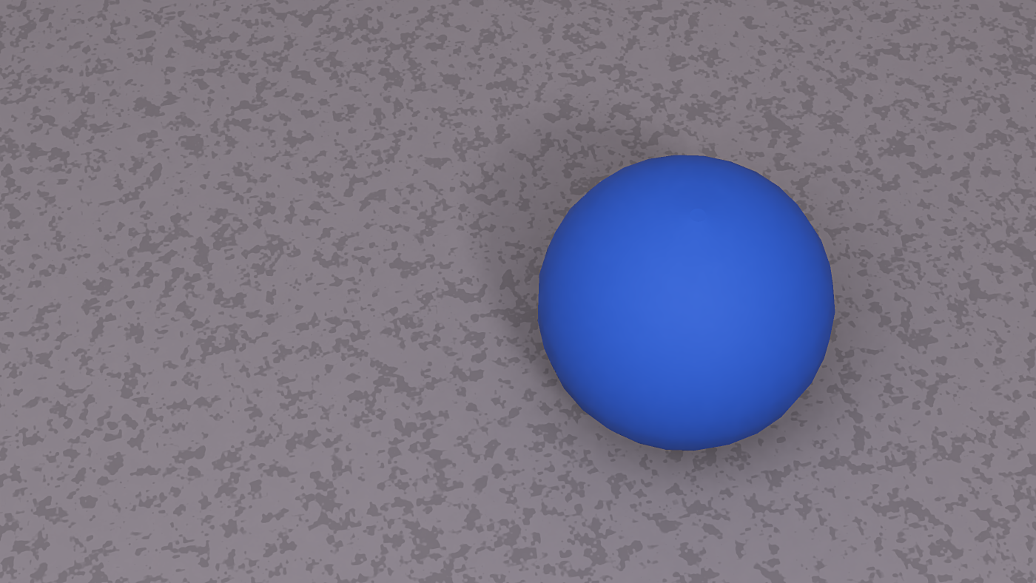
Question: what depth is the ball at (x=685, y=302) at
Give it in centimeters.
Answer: Approx. 31.2 cm

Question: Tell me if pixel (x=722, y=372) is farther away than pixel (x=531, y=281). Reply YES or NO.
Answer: NO

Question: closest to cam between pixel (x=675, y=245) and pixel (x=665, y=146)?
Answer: Pixel (x=675, y=245)

